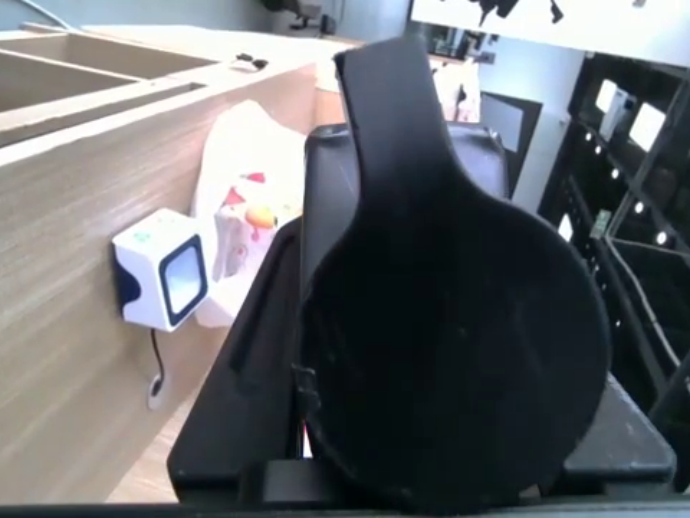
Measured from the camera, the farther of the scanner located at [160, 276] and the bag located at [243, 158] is the bag.
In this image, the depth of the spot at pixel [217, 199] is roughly 58 cm.
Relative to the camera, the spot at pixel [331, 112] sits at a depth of 104 cm.
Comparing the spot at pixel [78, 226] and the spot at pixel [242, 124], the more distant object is the spot at pixel [242, 124].
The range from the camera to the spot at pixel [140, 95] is 62 cm.
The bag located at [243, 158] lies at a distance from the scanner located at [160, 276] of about 18 cm.
